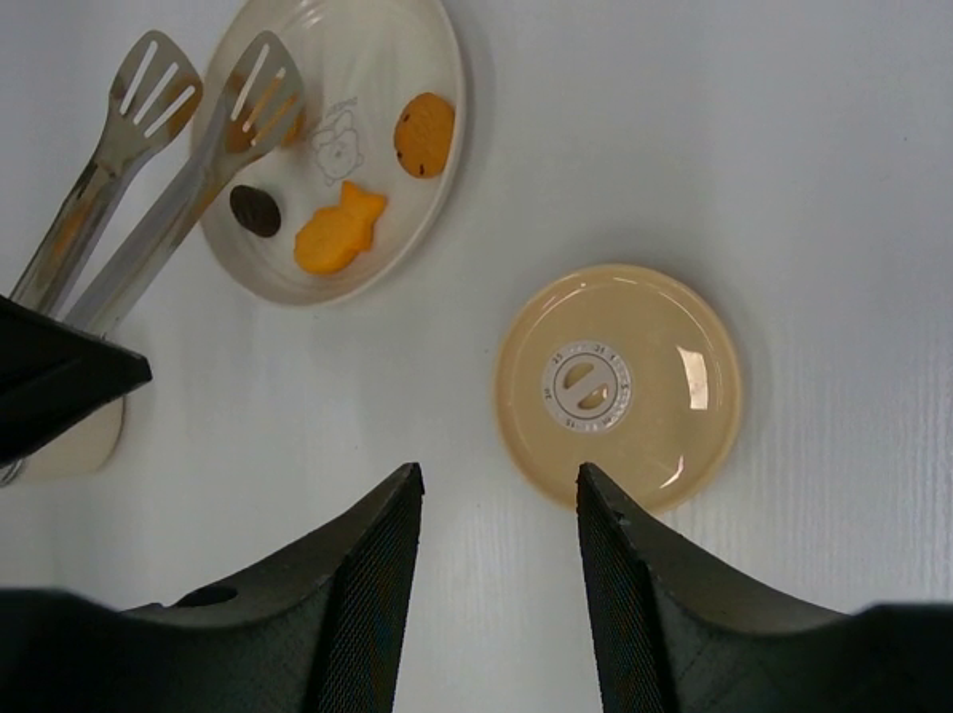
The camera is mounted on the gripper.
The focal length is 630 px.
### Determine whether the tan lid at pixel (618, 378) or the food at pixel (423, 134) is closer to the gripper's fingertip.
The tan lid.

### Is the gripper lined up with the plate at pixel (367, 55) to within 38mm? True or false?
False.

### Tell me how much farther the gripper must advance to line up with the plate at pixel (367, 55).
Roughly 291mm.

